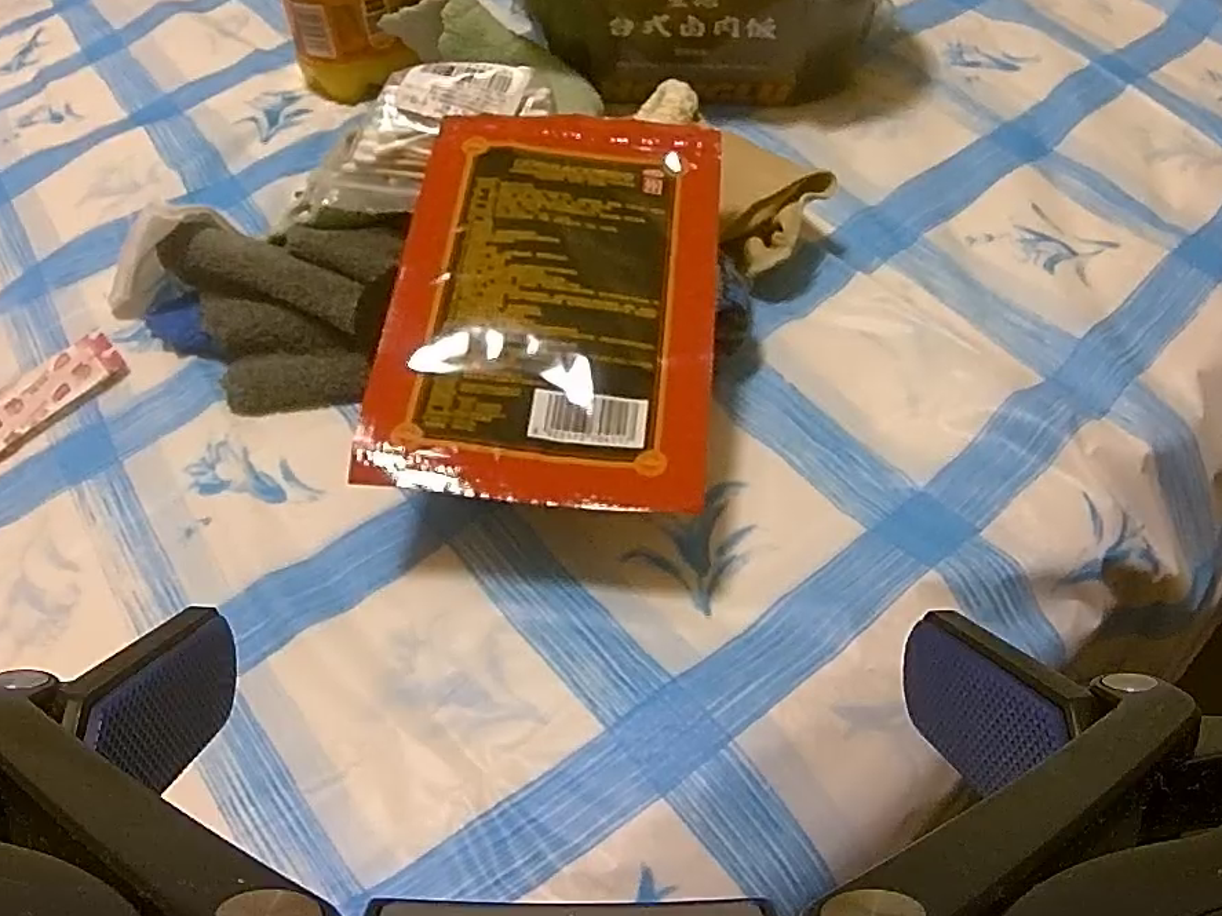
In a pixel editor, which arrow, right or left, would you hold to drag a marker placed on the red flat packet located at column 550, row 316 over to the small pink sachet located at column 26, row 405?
left
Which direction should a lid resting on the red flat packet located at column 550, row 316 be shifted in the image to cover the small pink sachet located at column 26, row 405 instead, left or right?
left
